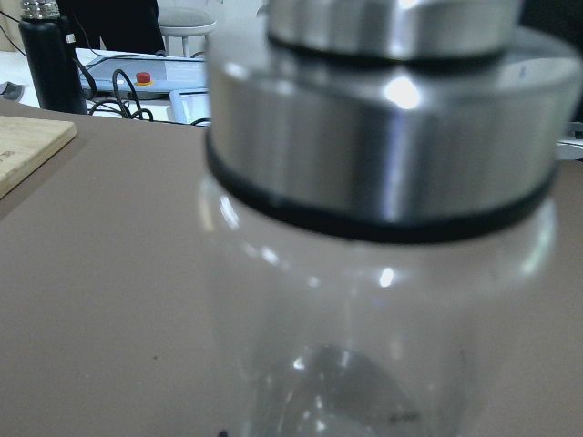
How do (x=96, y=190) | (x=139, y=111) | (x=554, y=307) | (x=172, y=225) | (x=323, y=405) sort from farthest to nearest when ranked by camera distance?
(x=139, y=111) > (x=96, y=190) > (x=172, y=225) > (x=554, y=307) > (x=323, y=405)

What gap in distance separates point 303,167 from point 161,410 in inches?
8.38

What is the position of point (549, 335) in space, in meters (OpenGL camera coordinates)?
(0.177, -0.082, -0.289)

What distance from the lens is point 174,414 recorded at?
226mm

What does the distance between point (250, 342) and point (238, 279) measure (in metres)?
0.058

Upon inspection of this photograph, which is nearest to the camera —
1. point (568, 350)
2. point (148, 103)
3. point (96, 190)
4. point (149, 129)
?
point (568, 350)

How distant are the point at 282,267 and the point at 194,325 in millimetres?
76

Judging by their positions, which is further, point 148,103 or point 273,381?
point 148,103

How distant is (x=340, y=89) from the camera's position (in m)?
0.359

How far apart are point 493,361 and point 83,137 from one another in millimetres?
473

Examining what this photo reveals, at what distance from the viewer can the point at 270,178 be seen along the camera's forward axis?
0.367 meters

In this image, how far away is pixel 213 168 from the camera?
1.371 feet

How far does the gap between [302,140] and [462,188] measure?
0.535 feet

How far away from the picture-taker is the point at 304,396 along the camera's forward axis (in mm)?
227

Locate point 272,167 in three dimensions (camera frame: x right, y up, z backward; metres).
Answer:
(-0.017, 0.043, -0.364)

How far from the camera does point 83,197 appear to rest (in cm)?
39.2

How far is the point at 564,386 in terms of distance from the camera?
0.840 feet

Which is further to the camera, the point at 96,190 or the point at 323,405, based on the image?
the point at 96,190

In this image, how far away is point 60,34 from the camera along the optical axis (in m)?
0.631

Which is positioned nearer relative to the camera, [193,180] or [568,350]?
[568,350]

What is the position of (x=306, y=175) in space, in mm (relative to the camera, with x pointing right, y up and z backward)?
(12, 36, -361)

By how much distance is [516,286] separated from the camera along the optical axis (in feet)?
1.075

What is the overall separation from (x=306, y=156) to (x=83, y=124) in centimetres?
32.1
